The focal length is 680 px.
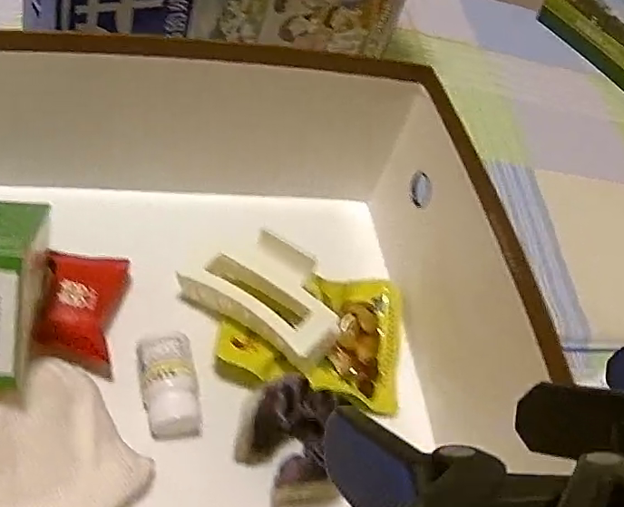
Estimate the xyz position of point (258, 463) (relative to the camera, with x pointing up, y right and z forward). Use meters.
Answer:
(-0.104, -0.024, 0.323)

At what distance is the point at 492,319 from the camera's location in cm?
32.0

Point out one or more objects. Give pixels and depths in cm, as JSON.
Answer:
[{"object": "yellow snack packet", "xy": [367, 347], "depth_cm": 37.1}, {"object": "small white bottle", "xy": [170, 385], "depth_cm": 31.1}, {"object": "pale cloth", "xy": [41, 465], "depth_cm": 25.3}, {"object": "white hair clip", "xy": [263, 302], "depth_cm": 35.6}, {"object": "red sachet", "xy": [79, 307], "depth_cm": 32.0}, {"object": "open box", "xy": [113, 53], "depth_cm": 32.2}]

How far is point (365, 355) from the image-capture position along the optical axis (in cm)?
36.8

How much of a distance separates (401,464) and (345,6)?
17.12 inches

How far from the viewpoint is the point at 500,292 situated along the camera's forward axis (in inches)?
12.40

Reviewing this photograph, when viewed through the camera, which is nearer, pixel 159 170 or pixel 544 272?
pixel 159 170

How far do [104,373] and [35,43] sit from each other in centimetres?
17.2

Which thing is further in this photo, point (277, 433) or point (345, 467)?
point (277, 433)

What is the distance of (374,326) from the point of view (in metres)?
0.377

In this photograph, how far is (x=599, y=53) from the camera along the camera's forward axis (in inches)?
27.93

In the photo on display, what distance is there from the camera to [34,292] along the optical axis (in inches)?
10.32

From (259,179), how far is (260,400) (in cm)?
16.0

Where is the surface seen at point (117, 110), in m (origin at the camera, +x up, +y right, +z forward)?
(0.079, -0.104, 0.351)

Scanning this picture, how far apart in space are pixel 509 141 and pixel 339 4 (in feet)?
0.635

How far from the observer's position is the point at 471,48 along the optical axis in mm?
653

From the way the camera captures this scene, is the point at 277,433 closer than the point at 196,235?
Yes

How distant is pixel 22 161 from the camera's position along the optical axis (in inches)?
14.39
